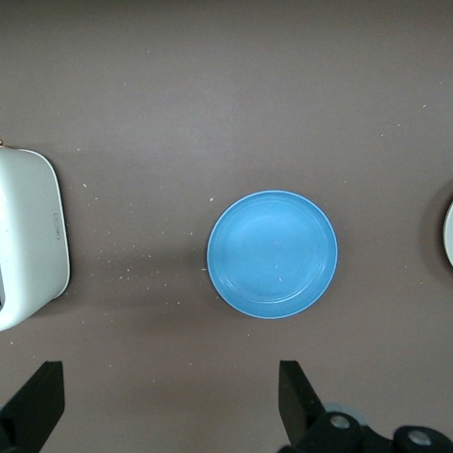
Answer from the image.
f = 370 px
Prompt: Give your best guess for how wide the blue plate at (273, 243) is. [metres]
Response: Somewhere near 0.199 metres.

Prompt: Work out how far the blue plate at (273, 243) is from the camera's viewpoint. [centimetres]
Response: It's 57.1 centimetres away.

